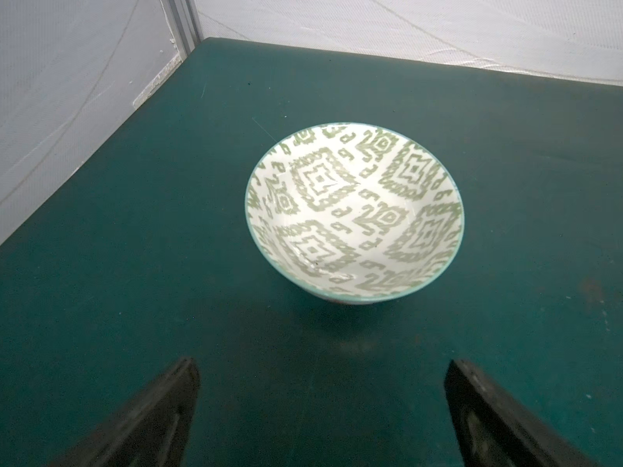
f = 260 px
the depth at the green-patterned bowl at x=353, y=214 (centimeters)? 18.6 cm.
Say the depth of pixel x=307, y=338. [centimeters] 15.2 cm.
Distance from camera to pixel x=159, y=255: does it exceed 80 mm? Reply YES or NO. YES.
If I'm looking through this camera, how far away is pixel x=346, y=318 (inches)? 6.2 in.
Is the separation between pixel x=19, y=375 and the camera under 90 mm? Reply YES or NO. NO.
